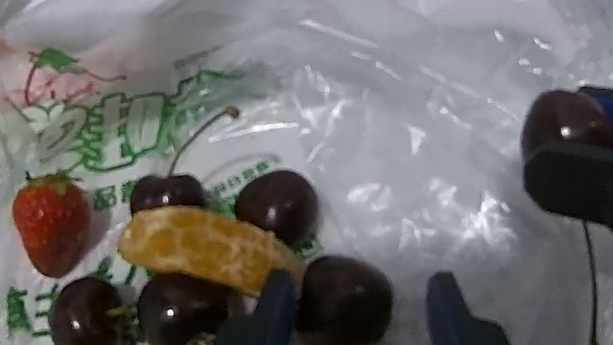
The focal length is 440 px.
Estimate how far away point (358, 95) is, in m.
0.17
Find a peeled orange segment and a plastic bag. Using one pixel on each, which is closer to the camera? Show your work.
Peeled orange segment: pixel (195, 241), depth ≈ 10.9 cm
Plastic bag: pixel (382, 30), depth ≈ 14.6 cm
Comparison: 10.9 < 14.6
Closer to the camera: peeled orange segment
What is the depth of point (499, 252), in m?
0.14
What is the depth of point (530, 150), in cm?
10.4
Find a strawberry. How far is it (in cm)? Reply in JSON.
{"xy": [51, 208], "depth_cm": 12.9}
